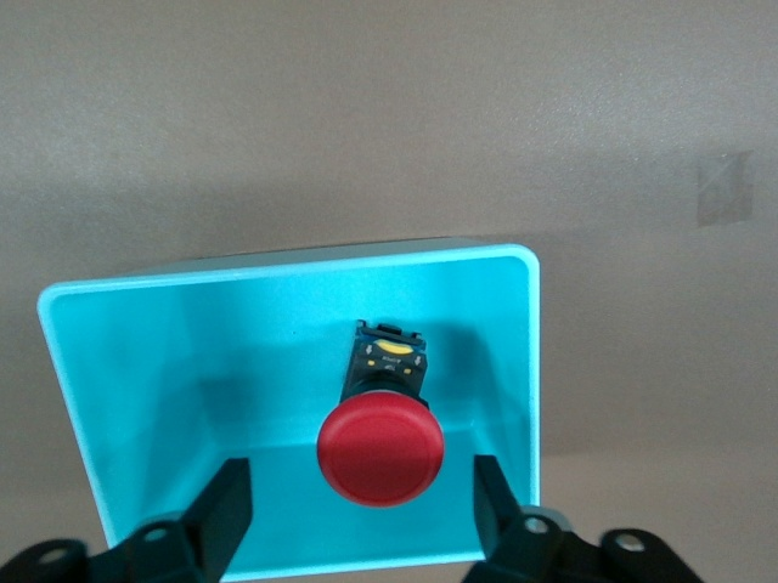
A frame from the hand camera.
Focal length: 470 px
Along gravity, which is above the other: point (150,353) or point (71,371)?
point (71,371)
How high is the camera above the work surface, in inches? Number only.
7.8
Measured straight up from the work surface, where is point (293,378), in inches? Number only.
0.0
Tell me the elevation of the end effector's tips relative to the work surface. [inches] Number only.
2.2
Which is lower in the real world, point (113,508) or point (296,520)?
point (296,520)
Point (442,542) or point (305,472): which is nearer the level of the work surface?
point (305,472)
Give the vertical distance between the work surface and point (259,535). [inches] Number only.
2.1
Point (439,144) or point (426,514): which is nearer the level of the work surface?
point (439,144)
